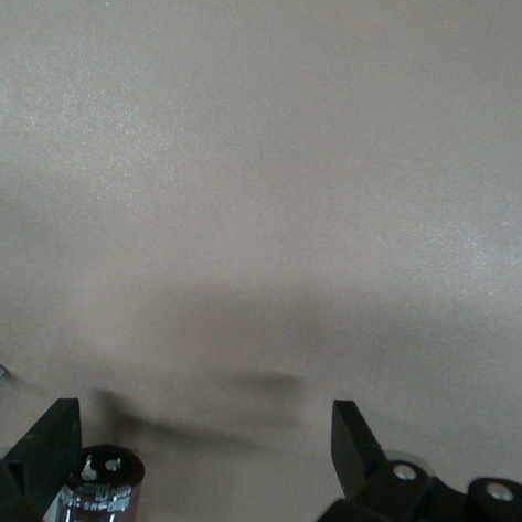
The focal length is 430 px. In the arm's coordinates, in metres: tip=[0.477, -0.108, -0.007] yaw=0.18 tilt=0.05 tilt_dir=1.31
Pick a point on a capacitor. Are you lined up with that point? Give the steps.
Capacitor: pixel (100, 491)
Spot straight below the gripper: (206, 422)
Error right in the picture ≈ -0.035 m
Error up in the picture ≈ -0.013 m
Picture right, in the arm's axes = (cos(yaw), sin(yaw)) = (cos(0.18), sin(0.18)) = (0.984, 0.179)
Picture up, in the arm's axes = (-sin(yaw), cos(yaw)) = (-0.179, 0.984)
Move = error right · picture right + error up · picture up = -0.035 · (0.984, 0.179) + (-0.013) · (-0.179, 0.984) = (-0.032, -0.019) m
Target = tip + move = (0.477, -0.108) + (-0.032, -0.019) = (0.445, -0.127) m
Distance to move = √((-0.032)² + (-0.019)²) = 0.037 m
Lined up (within 0.02 m)? 0.037 ≥ 0.02, so no
